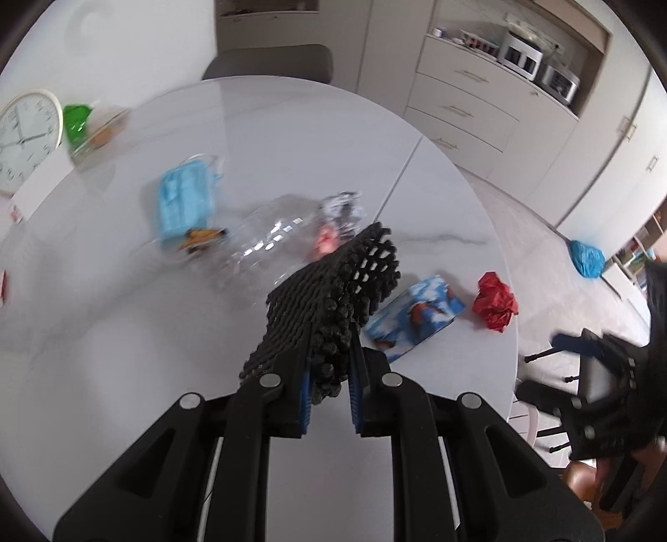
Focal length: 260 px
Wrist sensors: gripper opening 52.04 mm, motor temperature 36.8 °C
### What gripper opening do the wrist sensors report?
The reported gripper opening is 52.04 mm.

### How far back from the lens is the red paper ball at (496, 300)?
219 millimetres

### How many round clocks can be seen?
One clock

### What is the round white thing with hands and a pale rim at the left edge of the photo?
A clock

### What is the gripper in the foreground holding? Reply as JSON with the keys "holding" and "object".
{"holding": true, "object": "dark mesh material"}

